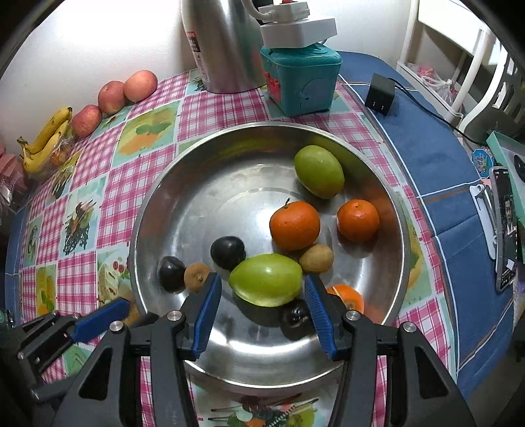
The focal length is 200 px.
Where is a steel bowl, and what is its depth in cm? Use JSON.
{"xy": [226, 186], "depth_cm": 19.5}
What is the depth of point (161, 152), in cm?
22.6
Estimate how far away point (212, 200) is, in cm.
19.1
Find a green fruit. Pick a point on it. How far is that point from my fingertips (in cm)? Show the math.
Where the fingertips would meet: at (263, 281), depth ≈ 12.9 cm
Green fruit: at (265, 279), depth ≈ 13.0 cm
Forward = object depth - fingertip depth = 13.0 - 12.9 = 0.1 cm
Right of the fingertips ≈ 0.1 cm
Down from the fingertips ≈ -0.1 cm
Total distance = sqrt(forward^2 + right^2 + down^2) = sqrt(0.1^2 + 0.1^2 + (-0.1)^2) = 0.2 cm
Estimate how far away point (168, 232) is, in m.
0.177
